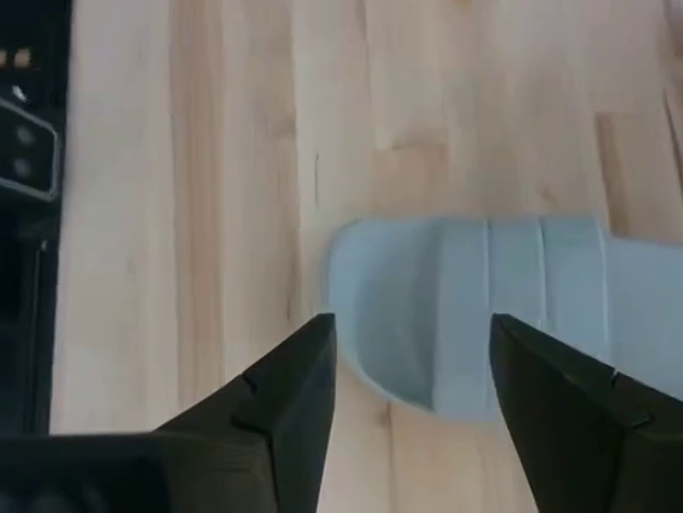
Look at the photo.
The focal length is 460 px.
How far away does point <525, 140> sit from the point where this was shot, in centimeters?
It's about 26.4 centimeters away.
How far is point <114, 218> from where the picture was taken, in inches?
Somewhere near 11.1 inches.
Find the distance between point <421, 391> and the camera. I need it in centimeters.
Estimated at 21.1 centimeters.
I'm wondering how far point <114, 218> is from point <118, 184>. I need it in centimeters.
roughly 2.1 centimeters
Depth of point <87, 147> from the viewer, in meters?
Somewhere near 0.293 meters.
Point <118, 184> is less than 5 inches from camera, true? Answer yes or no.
No
